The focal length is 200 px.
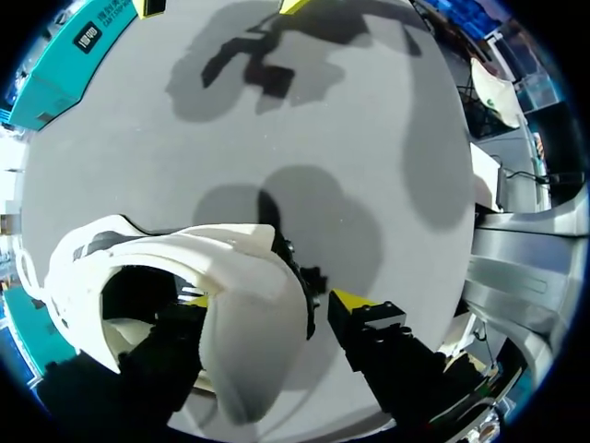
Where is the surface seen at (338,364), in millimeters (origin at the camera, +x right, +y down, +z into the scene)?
(54, 155, 165)

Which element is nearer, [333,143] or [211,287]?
[211,287]

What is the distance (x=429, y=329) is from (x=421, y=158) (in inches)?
8.21

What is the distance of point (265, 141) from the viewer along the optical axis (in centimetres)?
15.3

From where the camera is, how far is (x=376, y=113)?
0.520 ft

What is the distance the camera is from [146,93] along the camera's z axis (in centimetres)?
13.9

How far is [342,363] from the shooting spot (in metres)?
0.165

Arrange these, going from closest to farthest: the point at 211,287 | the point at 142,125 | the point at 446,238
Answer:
1. the point at 211,287
2. the point at 142,125
3. the point at 446,238

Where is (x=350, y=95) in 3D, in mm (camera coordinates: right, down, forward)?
(61, -123, 156)

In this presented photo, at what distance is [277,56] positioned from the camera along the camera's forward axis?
0.150m

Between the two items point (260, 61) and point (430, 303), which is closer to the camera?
point (260, 61)

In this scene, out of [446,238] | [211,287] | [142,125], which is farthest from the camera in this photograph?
[446,238]

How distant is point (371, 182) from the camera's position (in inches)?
6.31

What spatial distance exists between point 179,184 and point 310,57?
18.3cm

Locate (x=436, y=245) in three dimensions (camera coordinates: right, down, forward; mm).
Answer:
(162, 26, 168)

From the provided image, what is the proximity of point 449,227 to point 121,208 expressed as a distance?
1.168 ft

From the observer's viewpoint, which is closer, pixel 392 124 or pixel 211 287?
pixel 211 287

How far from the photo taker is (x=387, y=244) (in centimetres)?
16.3

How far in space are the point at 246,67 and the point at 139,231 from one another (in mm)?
191

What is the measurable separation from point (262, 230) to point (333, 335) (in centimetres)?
12.3

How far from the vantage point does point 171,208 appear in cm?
14.8

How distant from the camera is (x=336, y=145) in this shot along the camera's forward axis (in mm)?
157

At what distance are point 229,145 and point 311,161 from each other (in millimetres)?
70
